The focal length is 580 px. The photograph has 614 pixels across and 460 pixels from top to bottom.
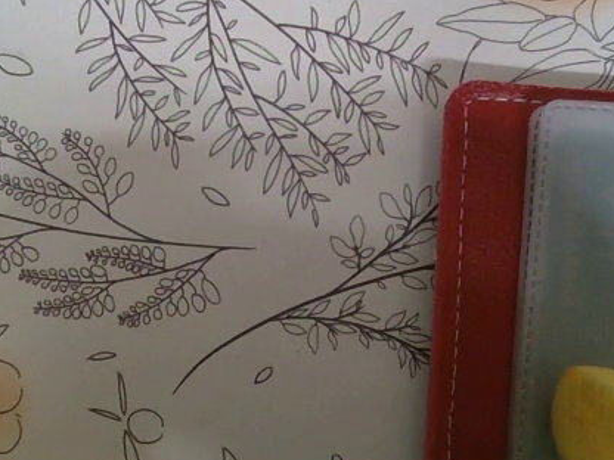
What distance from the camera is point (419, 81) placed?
0.107m

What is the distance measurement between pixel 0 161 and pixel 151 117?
1.20 inches

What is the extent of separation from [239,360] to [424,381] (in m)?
0.033

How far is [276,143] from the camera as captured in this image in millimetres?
107

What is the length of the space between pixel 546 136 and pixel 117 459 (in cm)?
9.5

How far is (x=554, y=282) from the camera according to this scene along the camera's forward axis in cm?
9.9

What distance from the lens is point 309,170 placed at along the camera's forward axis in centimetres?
10.7

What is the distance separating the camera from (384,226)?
0.352 ft

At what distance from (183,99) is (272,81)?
17 mm

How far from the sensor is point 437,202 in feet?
0.353

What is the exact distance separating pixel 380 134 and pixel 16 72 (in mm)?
71

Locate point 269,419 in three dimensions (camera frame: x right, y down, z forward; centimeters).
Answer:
(-0.7, 3.4, 10.7)

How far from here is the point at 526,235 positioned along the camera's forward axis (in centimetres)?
9.9

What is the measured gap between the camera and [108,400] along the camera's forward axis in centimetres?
10.6

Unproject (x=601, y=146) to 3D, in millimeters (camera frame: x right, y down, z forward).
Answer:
(48, -14, 97)

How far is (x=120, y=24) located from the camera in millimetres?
106

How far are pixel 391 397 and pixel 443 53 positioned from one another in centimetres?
6.4

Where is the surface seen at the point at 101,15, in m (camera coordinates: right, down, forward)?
(-0.040, -0.042, 0.106)
